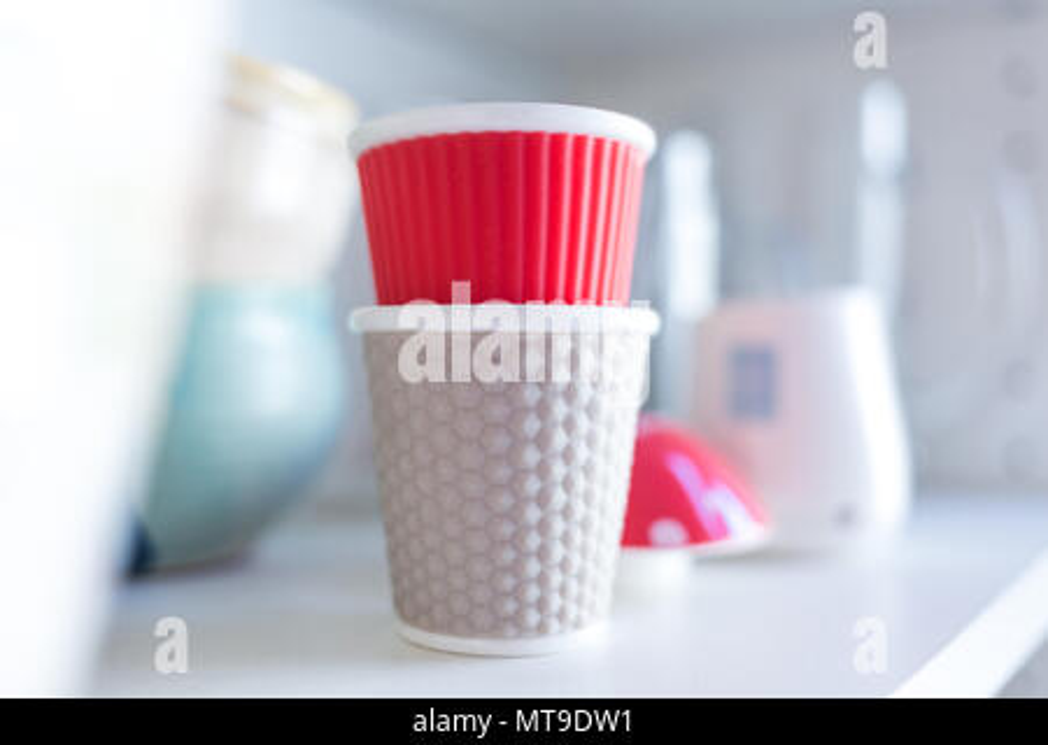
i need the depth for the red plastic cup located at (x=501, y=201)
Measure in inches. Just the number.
16.3
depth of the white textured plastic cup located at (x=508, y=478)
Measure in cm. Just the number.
41.8
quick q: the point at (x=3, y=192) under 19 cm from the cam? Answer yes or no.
No.
